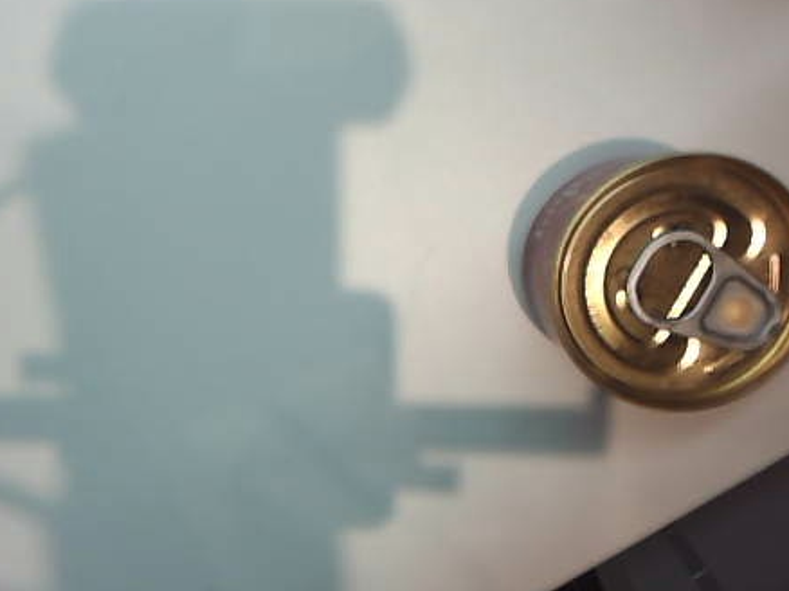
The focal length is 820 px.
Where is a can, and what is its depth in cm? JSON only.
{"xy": [669, 267], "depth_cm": 17.3}
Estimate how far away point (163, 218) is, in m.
0.211
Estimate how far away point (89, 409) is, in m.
0.222
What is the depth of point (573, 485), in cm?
21.8
